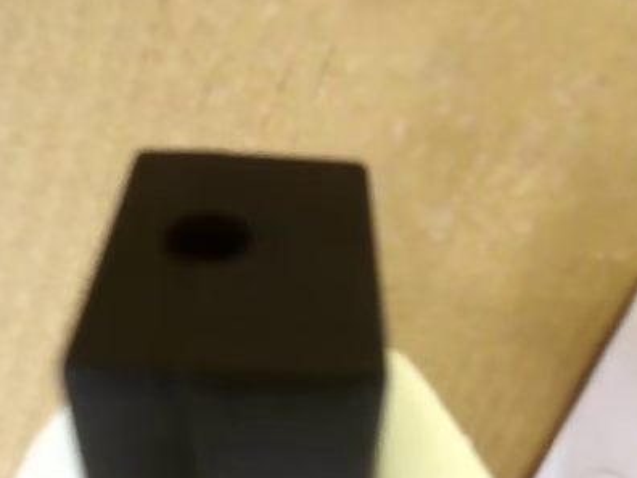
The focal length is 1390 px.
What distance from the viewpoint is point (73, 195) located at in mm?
178

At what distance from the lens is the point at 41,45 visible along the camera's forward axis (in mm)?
164

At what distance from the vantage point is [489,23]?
17.8 cm

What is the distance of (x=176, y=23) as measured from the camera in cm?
16.8

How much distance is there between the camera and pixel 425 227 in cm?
19.1

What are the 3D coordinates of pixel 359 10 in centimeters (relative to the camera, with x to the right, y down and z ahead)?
(0.5, -2.9, 17.4)

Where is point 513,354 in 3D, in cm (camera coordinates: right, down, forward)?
(2.9, 1.8, 20.6)

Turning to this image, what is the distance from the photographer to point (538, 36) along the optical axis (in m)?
0.180

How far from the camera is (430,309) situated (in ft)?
0.653

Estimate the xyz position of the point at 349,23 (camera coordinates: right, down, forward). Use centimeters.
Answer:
(0.4, -2.8, 17.5)

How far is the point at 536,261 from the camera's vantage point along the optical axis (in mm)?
196

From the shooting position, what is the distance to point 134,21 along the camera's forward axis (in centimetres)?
16.6

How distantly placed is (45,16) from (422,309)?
0.070 metres
